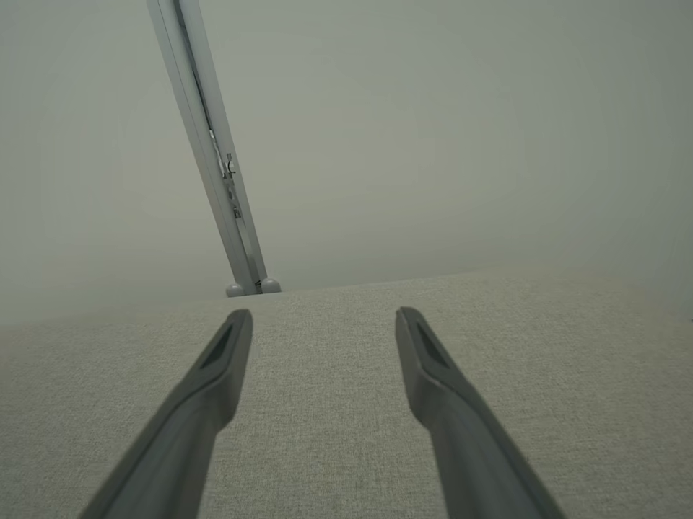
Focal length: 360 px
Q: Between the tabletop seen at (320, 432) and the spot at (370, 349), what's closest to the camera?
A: the tabletop seen at (320, 432)
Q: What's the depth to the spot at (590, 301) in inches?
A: about 14.8 inches
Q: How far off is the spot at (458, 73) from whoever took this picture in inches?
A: about 23.1 inches
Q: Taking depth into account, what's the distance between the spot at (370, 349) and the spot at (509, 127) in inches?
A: about 19.1 inches
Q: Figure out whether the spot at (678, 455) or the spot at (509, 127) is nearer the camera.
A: the spot at (678, 455)
